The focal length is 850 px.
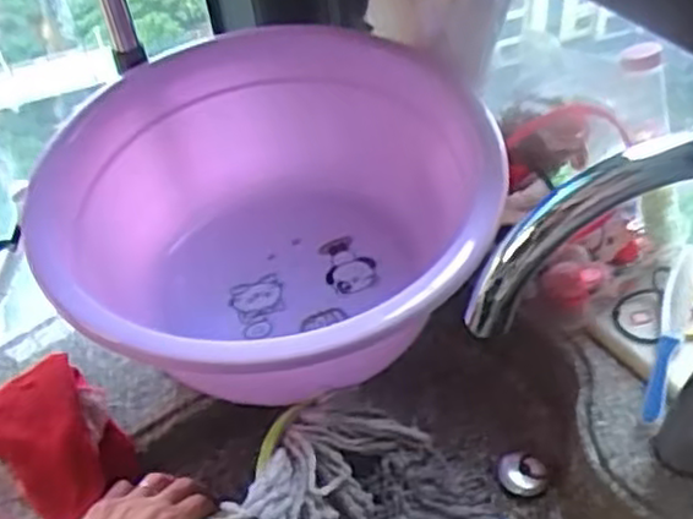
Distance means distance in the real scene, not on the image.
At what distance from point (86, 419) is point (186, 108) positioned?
0.317 m

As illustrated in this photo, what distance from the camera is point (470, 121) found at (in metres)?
0.744

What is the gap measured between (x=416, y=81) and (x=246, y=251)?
0.787 feet

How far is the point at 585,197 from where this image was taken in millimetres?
417

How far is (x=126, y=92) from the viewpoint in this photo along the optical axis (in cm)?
82.0

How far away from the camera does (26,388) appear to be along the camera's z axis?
2.371 ft

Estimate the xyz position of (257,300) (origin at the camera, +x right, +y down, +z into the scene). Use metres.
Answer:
(-0.086, 0.040, 0.817)

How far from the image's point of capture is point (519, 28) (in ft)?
2.520

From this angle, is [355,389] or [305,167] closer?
[355,389]

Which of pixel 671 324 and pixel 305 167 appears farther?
pixel 305 167

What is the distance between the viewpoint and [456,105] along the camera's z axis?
29.76 inches

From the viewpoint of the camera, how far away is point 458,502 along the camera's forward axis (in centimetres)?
74.0

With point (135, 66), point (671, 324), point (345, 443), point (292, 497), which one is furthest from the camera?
point (135, 66)

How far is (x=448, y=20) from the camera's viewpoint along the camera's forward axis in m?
0.816

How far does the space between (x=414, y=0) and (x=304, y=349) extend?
40.6 centimetres

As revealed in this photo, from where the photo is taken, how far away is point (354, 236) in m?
0.859

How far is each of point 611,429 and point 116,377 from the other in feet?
1.448

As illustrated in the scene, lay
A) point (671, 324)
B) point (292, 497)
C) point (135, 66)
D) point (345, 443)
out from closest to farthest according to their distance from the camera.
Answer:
point (292, 497), point (345, 443), point (671, 324), point (135, 66)

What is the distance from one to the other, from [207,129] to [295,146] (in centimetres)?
9.0

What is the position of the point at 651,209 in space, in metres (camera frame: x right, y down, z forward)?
(0.271, -0.044, 0.759)

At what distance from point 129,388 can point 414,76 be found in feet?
1.270

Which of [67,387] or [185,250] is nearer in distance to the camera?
[67,387]

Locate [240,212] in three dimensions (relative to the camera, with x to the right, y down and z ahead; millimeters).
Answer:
(-108, -48, 869)
